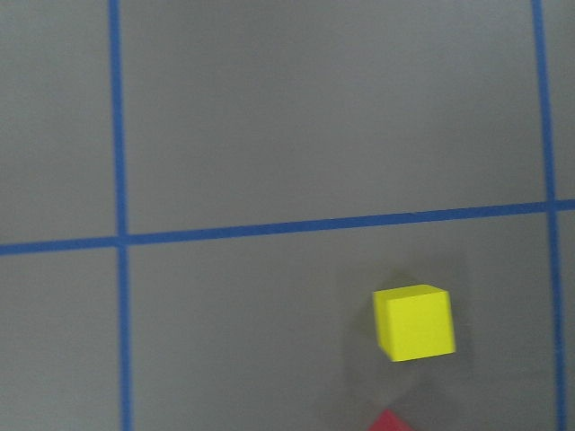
[request] Give me the depth of the point at column 483, row 41.
[reply] About 0.400 m
[request] Depth estimate for the point at column 249, row 223, please.
[reply] About 0.397 m
[request] Tell me how far into the scene the point at column 275, row 61 sits, measured from the camera.
[reply] About 0.400 m
[request] In this picture, how far from the camera is the point at column 247, row 176?
[reply] About 0.398 m
